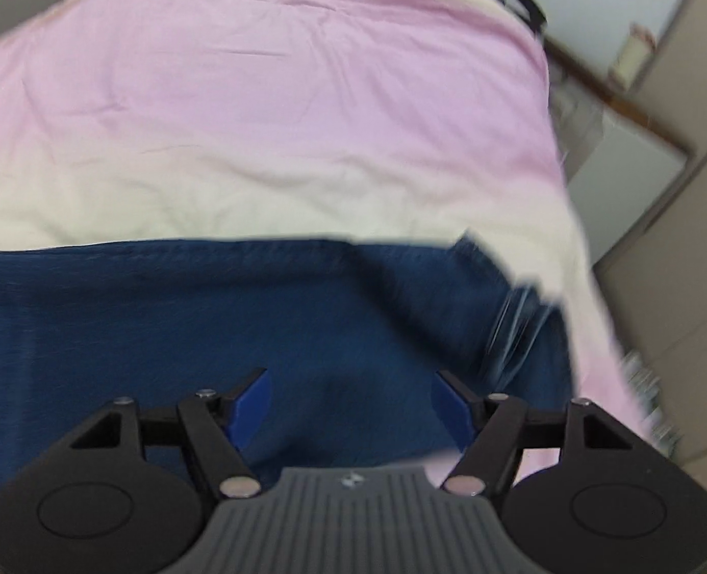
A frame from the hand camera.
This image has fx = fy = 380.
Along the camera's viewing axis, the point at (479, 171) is 404 millimeters out.
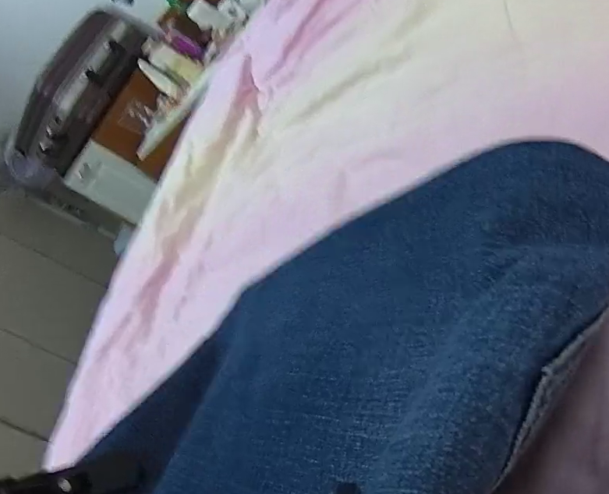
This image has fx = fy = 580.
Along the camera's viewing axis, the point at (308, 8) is 694 millimeters out.
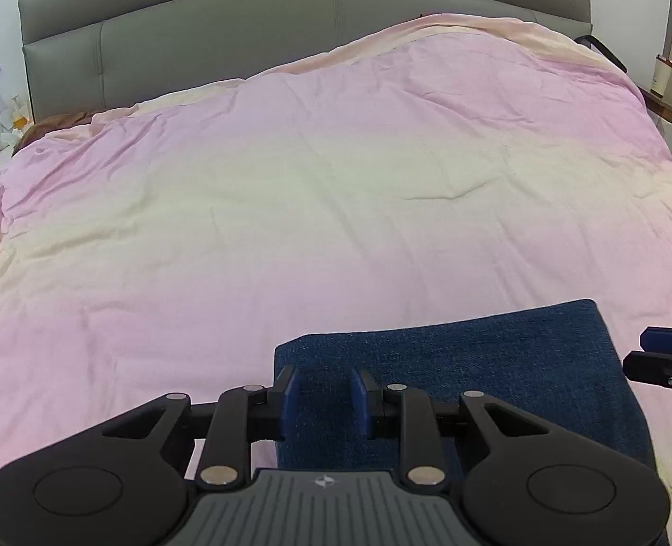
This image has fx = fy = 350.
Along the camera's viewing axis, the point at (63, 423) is 194 millimeters out.
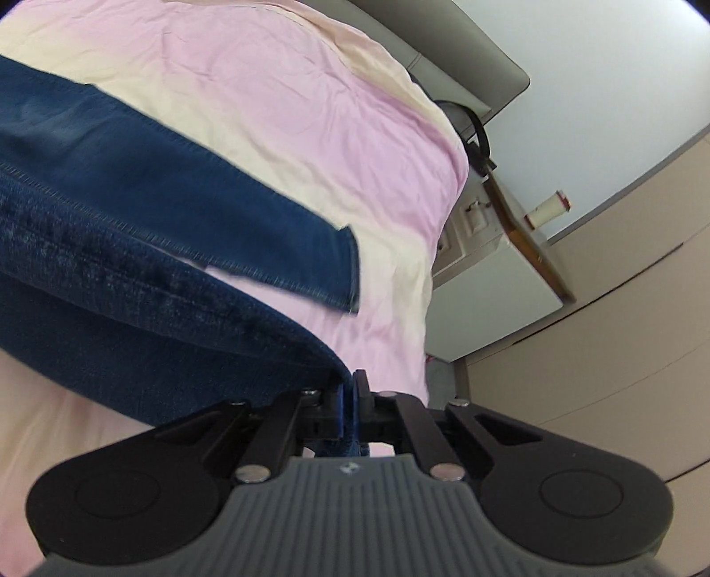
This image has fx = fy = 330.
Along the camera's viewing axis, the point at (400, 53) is 776 millimeters out.
